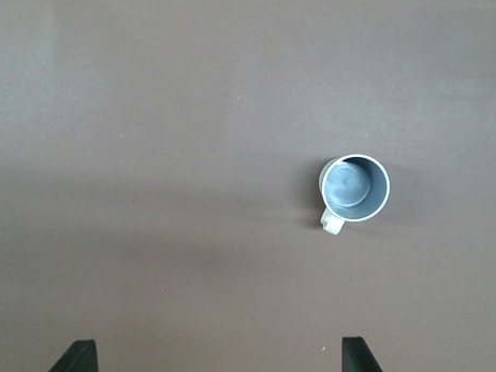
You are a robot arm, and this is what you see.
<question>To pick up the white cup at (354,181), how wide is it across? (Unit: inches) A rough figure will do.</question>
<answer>4</answer>
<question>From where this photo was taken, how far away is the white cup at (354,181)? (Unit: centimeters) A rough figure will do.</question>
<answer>59</answer>
